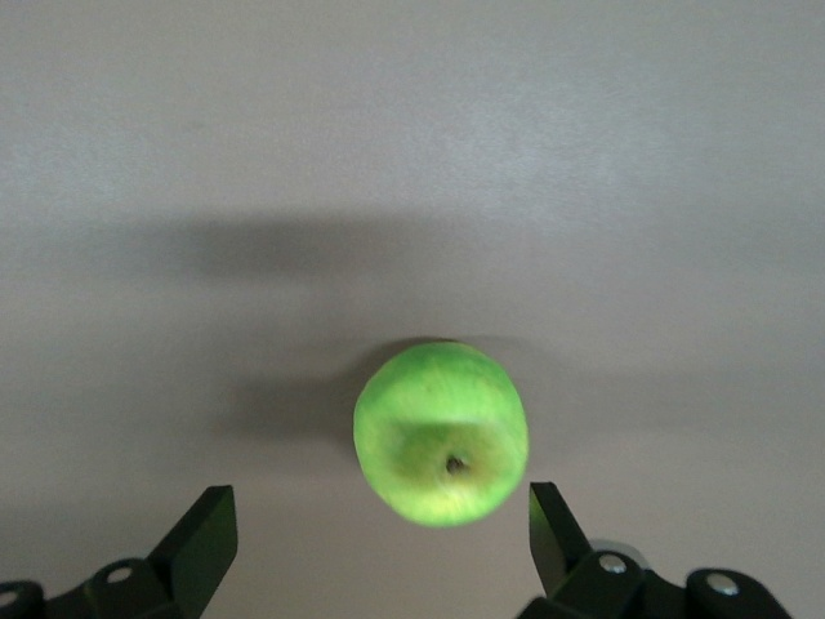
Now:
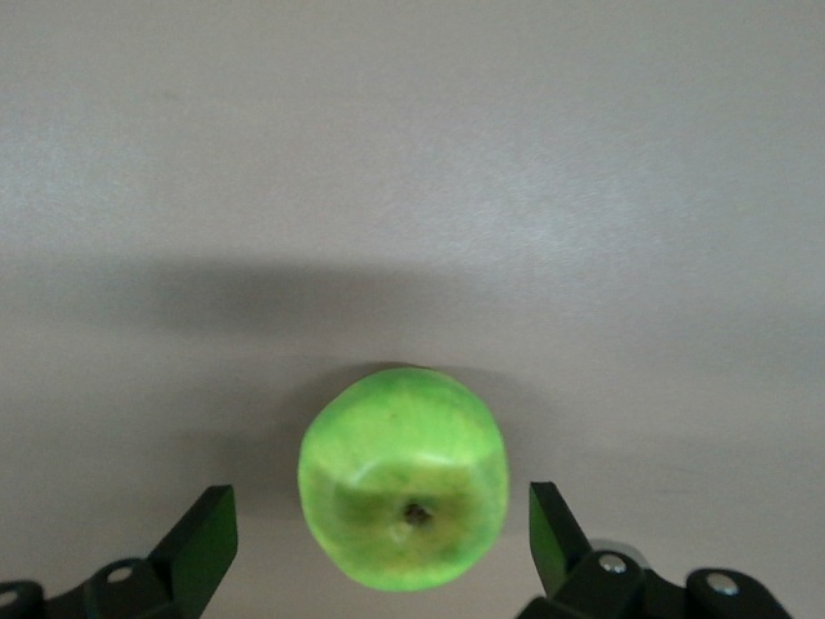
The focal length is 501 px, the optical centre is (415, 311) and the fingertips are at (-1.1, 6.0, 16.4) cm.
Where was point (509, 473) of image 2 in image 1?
[528, 425]
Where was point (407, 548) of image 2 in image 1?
[450, 492]
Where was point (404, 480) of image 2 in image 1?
[442, 439]
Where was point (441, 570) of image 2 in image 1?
[479, 507]
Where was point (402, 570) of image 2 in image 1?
[448, 509]
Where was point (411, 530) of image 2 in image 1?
[452, 477]
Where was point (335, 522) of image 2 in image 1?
[390, 477]
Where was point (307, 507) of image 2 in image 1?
[365, 467]
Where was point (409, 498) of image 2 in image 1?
[447, 453]
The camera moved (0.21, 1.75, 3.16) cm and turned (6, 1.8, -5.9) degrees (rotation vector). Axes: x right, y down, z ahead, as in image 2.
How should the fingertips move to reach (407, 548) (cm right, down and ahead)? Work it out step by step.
Match in image 1: (450, 492)
Lens distortion: small
With the camera's turn undone = (450, 492) rotated by (-6, -1.8, 5.9) degrees = (413, 556)
Shift in y = 556 − 548 = 8 px, too small to triangulate
Depth ≈ 16.1 cm
Right of the camera = (x − centre x) × depth / focal length = (407 − 415) × 16.1 / 501 = -0.3 cm
Down from the camera = (y − centre y) × depth / focal length = (548 − 311) × 16.1 / 501 = 7.6 cm
Offset = (right, down, depth) − fingertips = (-0.3, 7.6, 16.1) − (-1.1, 6.0, 16.4) = (0.8, 1.6, -0.3) cm
Would the fingertips close on that exact spot? maybe
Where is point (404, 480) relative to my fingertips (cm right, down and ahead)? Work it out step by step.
Match in image 1: (442, 439)
Lens distortion: small
With the camera's turn undone = (442, 439) rotated by (-6, -1.8, 5.9) degrees = (410, 498)
Shift in y = 498 − 480 = 18 px
Pixels from centre = 498 − 311 = 187 px
Depth = (focal length × move down − pixels from centre × move ahead) / shift = (501 × 1.75 − 187 × 3.16) / 18 = (876.75 − 590.92) / 18 = 285.83 / 18 = 15.9 cm
Right of the camera = (x − centre x) × depth / focal length = (404 − 415) × 15.9 / 501 = -0.3 cm
Down from the camera = (y − centre y) × depth / focal length = (480 − 311) × 15.9 / 501 = 5.4 cm
Offset = (right, down, depth) − fingertips = (-0.3, 5.4, 15.9) − (-1.1, 6.0, 16.4) = (0.8, -0.6, -0.5) cm
Would the fingertips close on that exact spot? yes
